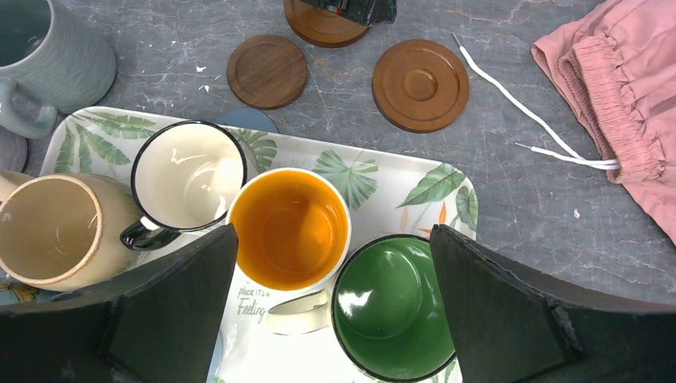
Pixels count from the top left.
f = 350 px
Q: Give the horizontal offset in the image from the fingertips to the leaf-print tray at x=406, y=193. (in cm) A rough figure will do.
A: 8 centimetres to the right or so.
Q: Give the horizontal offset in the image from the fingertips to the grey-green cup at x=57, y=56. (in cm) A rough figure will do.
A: 25 centimetres to the left or so.
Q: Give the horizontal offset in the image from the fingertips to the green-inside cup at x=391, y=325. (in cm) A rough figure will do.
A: 5 centimetres to the right or so.
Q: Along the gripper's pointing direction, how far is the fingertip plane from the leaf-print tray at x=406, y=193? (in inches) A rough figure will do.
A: Looks like 6 inches.
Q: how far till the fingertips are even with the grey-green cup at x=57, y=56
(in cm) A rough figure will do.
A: 21 centimetres in the pointing direction.
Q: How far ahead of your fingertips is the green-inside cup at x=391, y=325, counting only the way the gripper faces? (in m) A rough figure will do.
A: Looks like 0.03 metres.
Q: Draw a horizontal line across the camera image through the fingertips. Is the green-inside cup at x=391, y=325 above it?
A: No.
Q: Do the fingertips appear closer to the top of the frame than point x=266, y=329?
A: Yes.
